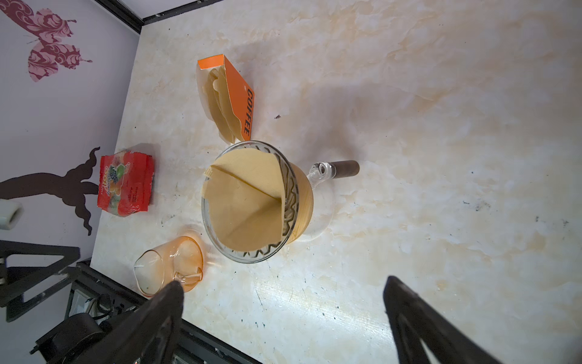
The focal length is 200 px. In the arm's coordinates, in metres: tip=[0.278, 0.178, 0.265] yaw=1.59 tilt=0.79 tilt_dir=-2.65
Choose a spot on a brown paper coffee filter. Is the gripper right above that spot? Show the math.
Brown paper coffee filter: pixel (242, 201)
Spot straight below the gripper: (347, 240)
Gap right in the image ≈ -0.092 m
Gap up in the image ≈ 0.049 m
Image right, in the arm's axes = (cos(yaw), sin(yaw)) = (cos(1.59), sin(1.59)) = (-0.019, 1.000)
Image up, in the arm's axes = (-sin(yaw), cos(yaw)) = (-1.000, -0.019)
Move = gap right × image right + gap up × image up = -0.092 × (-0.019, 1.000) + 0.049 × (-1.000, -0.019) = (-0.047, -0.093) m
New position = tip + move = (0.278, 0.178) + (-0.047, -0.093) = (0.231, 0.085) m
Length of the move = √((-0.047)² + (-0.093)²) = 0.104 m
Lined up (within 0.02 m)? 0.104 ≥ 0.02, so no
